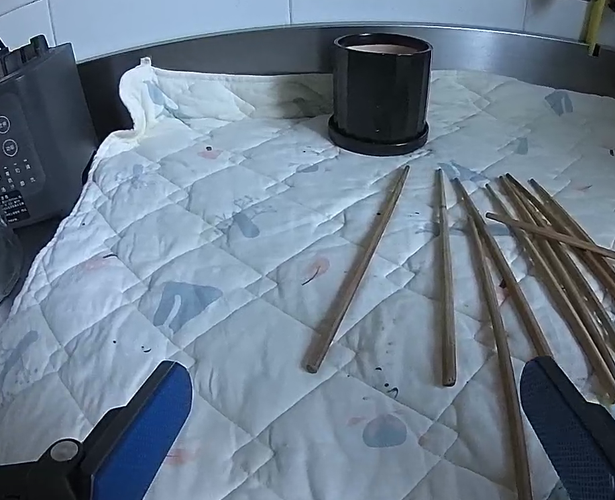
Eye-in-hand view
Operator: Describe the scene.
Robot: A quilted white cloth with faded blue and pink patterns covers a surface next to a tiled wall. Several thin wooden sticks that look like chopsticks lie on it, mostly toward the right, with a dark pot-like container behind them. A dark appliance with a control panel stands at the left, and two blue-padded gripper fingers show at the bottom.
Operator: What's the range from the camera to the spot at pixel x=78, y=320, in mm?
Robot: 263 millimeters
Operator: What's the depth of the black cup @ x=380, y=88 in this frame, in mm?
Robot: 373 millimeters
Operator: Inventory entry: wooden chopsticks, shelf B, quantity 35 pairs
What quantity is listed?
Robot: 35 pairs
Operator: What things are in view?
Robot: Wooden sticks, a dark cup-like container on a saucer, a quilted cloth, a dark appliance with a control panel, a tiled wall and two gripper fingers are in view.
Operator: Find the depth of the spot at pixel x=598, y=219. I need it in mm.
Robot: 312 millimeters
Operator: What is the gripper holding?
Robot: The gripper doesn't appear to be holding anything, as its fingers are wide apart with nothing gripped between them.
